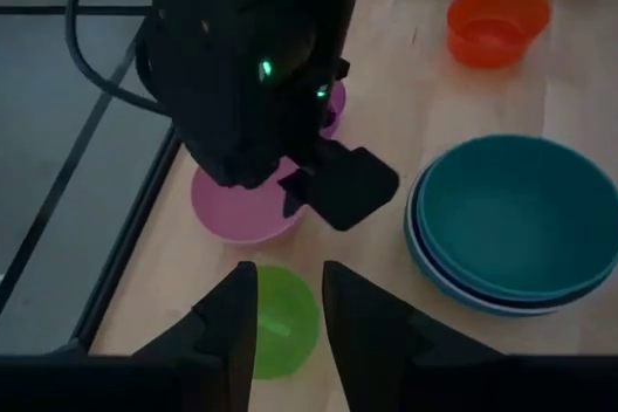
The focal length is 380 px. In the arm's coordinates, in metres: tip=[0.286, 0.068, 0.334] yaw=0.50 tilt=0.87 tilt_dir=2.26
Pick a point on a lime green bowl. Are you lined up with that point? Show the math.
Lime green bowl: pixel (280, 328)
Where the gripper would land, going straight down: (340, 381)
Error right in the picture ≈ -0.063 m
Error up in the picture ≈ 0.058 m
Picture right, in the arm's axes = (cos(yaw), sin(yaw)) = (cos(0.50), sin(0.50)) = (0.878, 0.479)
Picture up, in the arm's axes = (-sin(yaw), cos(yaw)) = (-0.479, 0.878)
Move = error right × picture right + error up × picture up = -0.063 × (0.878, 0.479) + 0.058 × (-0.479, 0.878) = (-0.083, 0.021) m
Goal = tip + move = (0.286, 0.068) + (-0.083, 0.021) = (0.203, 0.089) m
Distance to move = √((-0.083)² + 0.021²) = 0.086 m
Lined up (within 0.02 m)? 0.086 ≥ 0.02, so no
